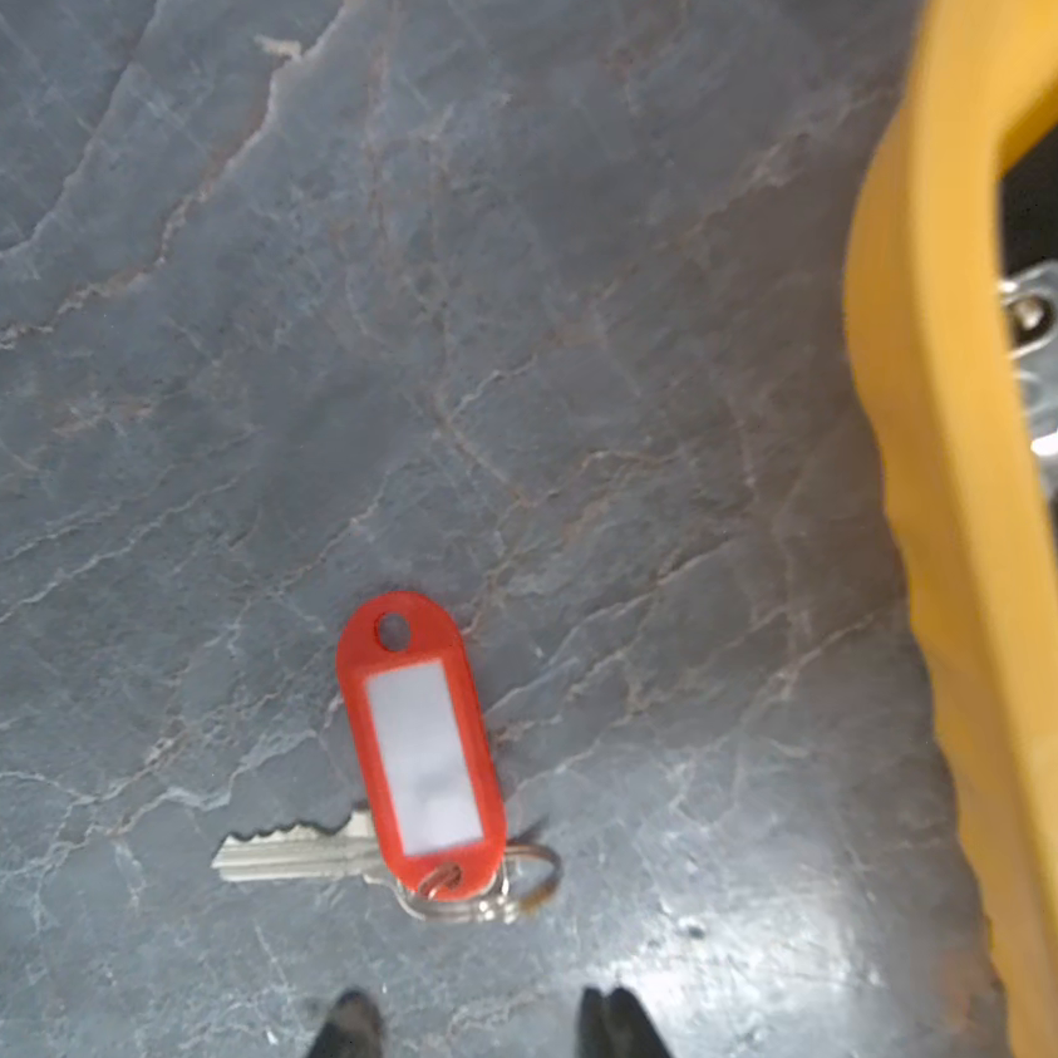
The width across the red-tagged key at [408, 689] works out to 2.1 cm.
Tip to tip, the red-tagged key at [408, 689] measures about 4.9 cm.
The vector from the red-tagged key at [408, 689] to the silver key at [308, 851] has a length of 3.4 cm.
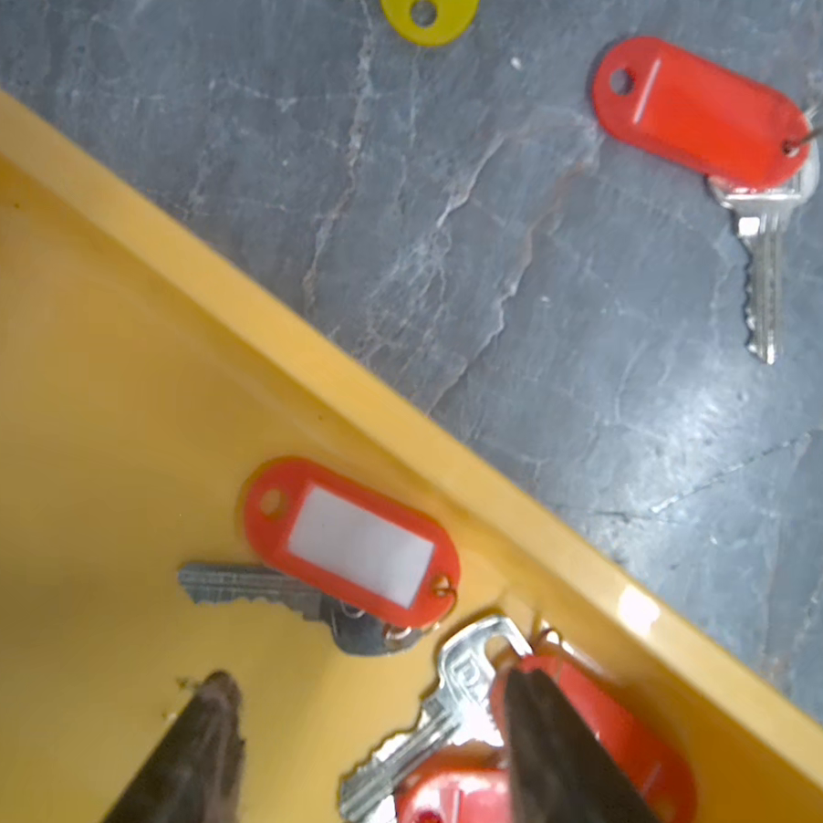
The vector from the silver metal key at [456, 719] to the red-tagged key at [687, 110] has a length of 13.5 cm.
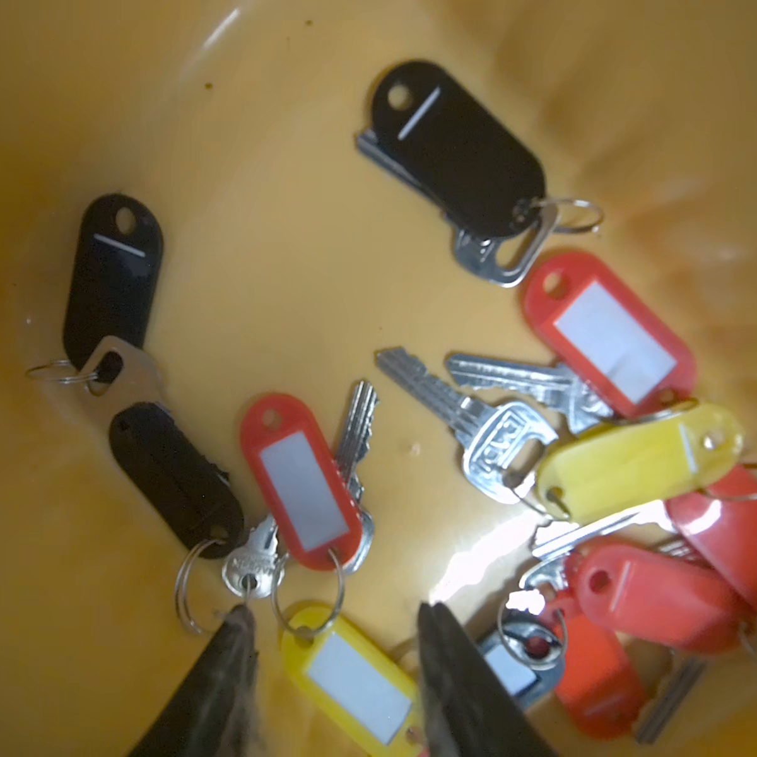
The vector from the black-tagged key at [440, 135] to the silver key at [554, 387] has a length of 6.8 cm.
